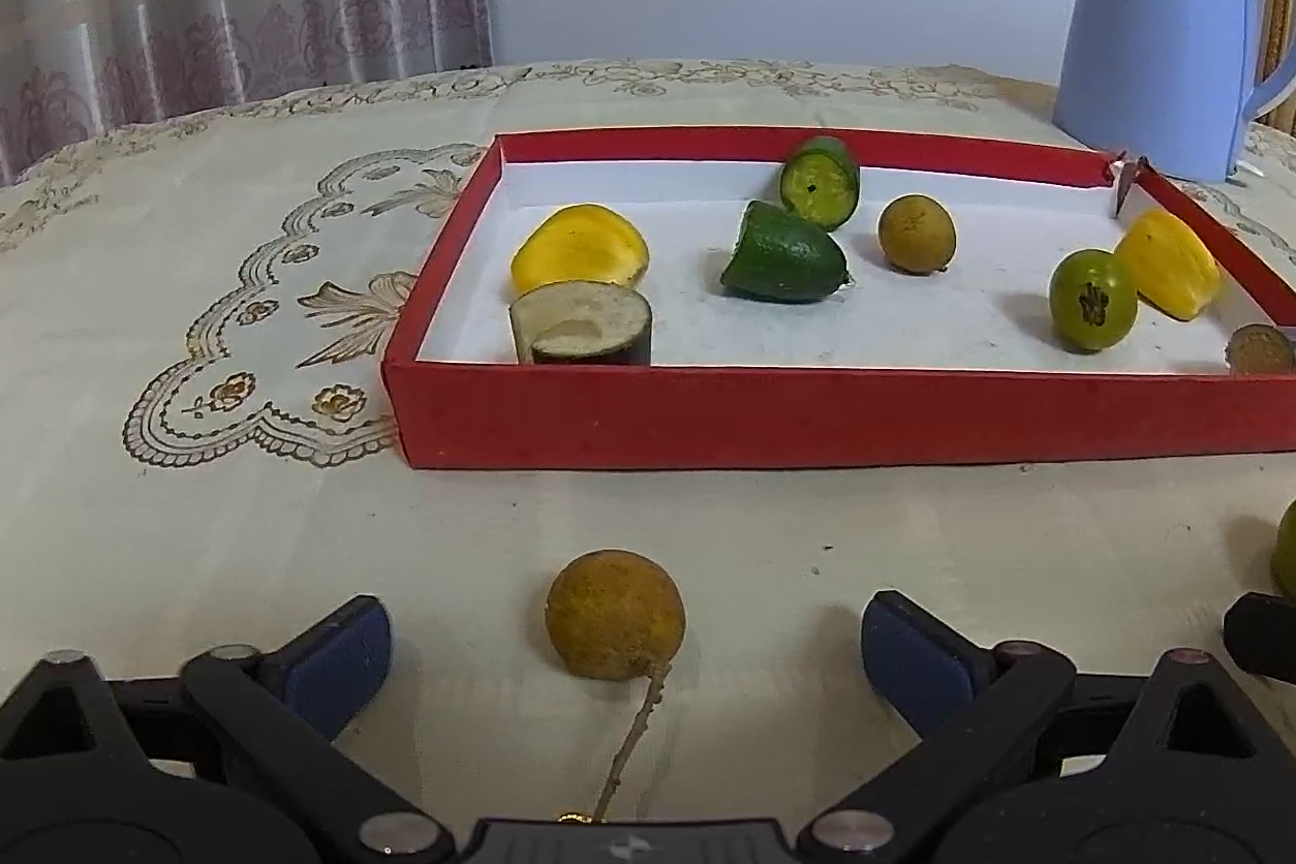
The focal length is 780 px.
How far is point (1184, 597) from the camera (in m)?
0.154
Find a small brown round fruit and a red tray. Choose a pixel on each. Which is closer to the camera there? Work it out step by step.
Small brown round fruit: pixel (614, 616), depth ~ 13.9 cm
Red tray: pixel (465, 415), depth ~ 18.7 cm
Comparison: 13.9 < 18.7
Closer to the camera: small brown round fruit
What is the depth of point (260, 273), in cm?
30.5
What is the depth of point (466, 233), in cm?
26.9
